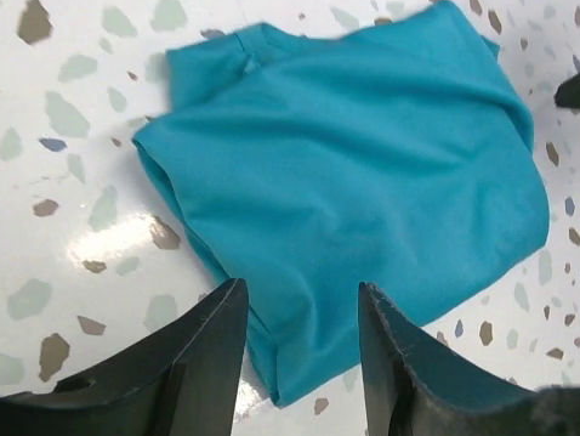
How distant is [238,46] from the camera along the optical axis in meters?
0.262

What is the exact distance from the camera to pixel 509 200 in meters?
0.295

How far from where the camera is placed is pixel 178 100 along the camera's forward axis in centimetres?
25.0

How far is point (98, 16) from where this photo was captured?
25.7 cm

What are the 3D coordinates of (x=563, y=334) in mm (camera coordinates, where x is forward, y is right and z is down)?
(343, 208, 89)

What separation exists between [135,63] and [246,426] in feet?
0.659

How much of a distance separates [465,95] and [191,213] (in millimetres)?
182

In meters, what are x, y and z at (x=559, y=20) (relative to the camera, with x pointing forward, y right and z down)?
(0.408, 0.246, -0.181)

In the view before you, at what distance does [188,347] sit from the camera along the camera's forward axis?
0.302ft

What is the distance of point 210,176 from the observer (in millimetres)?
227

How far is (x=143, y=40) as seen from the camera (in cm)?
26.3

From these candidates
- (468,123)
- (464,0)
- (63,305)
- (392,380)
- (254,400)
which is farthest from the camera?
(464,0)

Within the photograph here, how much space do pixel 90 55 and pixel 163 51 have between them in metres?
0.037

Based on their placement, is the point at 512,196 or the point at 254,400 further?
the point at 512,196

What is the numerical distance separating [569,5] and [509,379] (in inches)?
13.59

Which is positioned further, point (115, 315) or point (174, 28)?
point (174, 28)

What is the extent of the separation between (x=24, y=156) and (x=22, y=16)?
0.072 metres

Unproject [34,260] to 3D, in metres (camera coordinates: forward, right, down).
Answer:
(0.227, -0.117, 0.020)

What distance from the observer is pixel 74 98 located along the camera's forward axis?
24.5 centimetres

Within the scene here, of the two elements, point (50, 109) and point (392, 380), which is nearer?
point (392, 380)

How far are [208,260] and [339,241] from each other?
0.069 m

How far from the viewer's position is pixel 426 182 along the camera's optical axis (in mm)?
283

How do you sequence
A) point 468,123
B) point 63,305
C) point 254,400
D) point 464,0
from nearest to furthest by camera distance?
point 63,305 → point 254,400 → point 468,123 → point 464,0
